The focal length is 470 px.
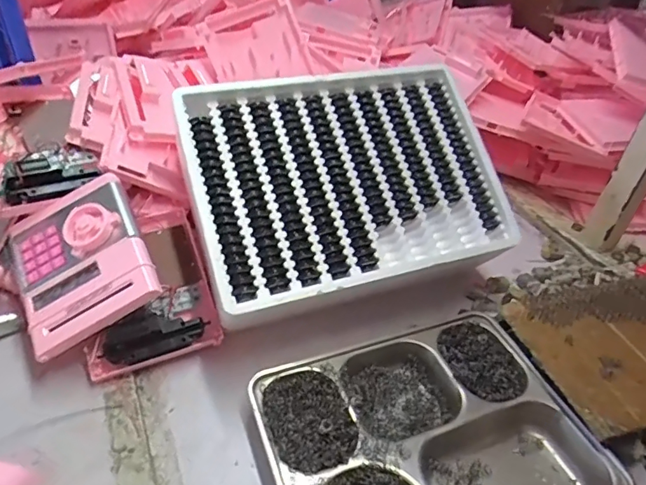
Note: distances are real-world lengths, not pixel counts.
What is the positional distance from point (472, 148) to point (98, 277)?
17.64 inches

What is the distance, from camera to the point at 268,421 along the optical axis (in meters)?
0.414

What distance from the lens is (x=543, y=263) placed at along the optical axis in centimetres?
67.1

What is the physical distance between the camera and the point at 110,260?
0.470 metres

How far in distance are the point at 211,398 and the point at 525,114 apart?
59.6 centimetres

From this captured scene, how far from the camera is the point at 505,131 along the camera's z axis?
2.439 ft

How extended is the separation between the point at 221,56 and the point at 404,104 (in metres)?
0.250

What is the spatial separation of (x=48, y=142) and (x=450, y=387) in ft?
1.690

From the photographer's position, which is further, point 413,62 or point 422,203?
point 413,62

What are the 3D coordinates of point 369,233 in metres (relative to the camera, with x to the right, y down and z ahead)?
(0.050, -0.009, 0.510)

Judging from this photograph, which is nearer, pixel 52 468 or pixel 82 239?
pixel 52 468

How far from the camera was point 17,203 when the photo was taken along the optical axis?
0.496 m

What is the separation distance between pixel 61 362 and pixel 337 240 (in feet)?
0.997

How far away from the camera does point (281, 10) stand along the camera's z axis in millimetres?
627

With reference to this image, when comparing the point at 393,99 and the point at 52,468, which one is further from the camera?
the point at 393,99

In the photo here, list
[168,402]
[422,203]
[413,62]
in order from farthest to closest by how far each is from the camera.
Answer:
[413,62], [422,203], [168,402]

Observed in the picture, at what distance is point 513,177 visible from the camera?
85.1cm

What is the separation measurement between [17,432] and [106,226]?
0.199 metres

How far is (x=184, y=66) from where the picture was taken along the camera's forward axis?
62.6 centimetres

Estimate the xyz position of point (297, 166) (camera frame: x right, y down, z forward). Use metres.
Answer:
(-0.028, -0.083, 0.516)

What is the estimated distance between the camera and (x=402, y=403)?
0.477 m

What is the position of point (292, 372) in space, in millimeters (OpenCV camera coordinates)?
(-30, 127, 463)

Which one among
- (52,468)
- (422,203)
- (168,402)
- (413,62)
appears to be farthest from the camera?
(413,62)
